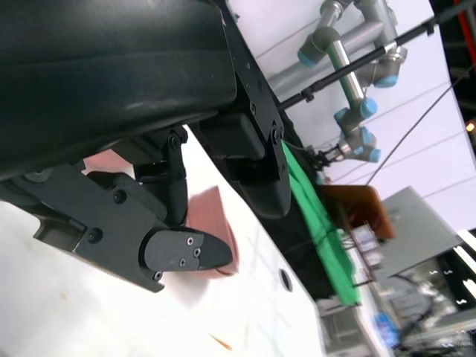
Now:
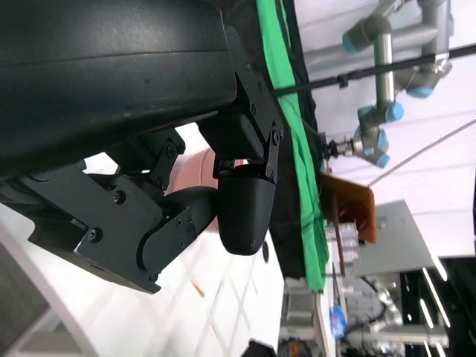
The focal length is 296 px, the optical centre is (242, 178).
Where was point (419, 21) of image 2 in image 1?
[363, 20]
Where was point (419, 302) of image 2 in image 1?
[463, 283]
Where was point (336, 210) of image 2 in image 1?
[345, 216]
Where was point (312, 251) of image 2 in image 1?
[334, 264]
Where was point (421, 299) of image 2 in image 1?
[465, 280]
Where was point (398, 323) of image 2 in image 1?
[451, 312]
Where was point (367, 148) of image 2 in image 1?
[356, 148]
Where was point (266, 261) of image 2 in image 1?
[290, 289]
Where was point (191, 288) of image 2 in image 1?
[214, 344]
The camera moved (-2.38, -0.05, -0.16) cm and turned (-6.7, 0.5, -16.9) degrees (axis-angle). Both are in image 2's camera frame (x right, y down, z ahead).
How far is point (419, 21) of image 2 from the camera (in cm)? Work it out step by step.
Match in image 1: (363, 20)
Lens distortion: small
With the camera's turn undone = (363, 20) rotated by (6.7, -0.5, 16.9) degrees = (416, 19)
Disparity in x = 416 - 419 = -3 px, too small to triangulate
Depth ~ 157.9 cm
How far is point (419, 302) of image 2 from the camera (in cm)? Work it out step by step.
Match in image 1: (463, 283)
Lens distortion: small
With the camera's turn undone = (463, 283) rotated by (6.7, -0.5, 16.9) degrees = (416, 301)
Disparity in x = 416 - 419 = -3 px, too small to triangulate
Depth ~ 388.7 cm
